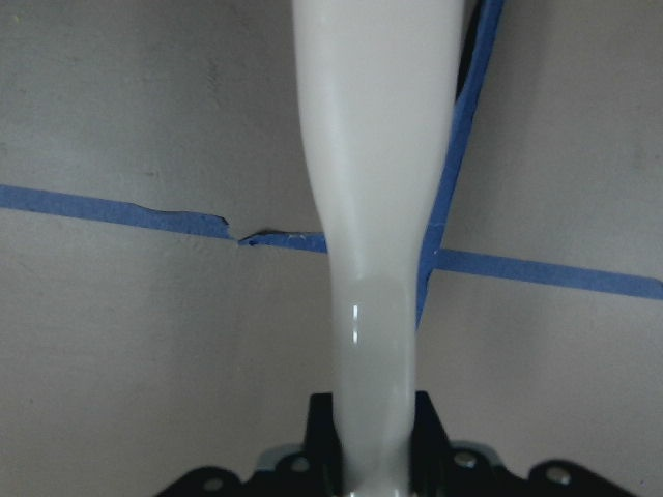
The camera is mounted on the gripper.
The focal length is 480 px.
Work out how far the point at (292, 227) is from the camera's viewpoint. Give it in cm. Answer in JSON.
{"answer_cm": 19.9}
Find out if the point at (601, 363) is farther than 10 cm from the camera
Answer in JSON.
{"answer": true}
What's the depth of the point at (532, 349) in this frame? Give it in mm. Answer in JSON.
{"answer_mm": 223}
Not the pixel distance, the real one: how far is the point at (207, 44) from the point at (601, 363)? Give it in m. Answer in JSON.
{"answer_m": 0.221}
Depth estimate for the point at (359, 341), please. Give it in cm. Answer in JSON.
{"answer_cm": 12.7}
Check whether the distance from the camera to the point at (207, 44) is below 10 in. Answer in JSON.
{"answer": true}
